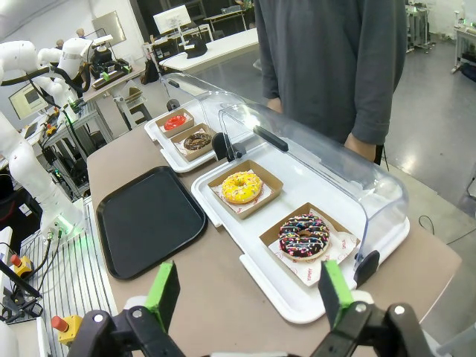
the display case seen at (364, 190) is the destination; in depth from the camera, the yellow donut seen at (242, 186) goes closer
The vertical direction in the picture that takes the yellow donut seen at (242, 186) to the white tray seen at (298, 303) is down.
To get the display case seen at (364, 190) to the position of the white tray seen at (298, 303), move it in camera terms 6.7 centimeters left, 18.5 centimeters down and 7.5 centimeters forward.
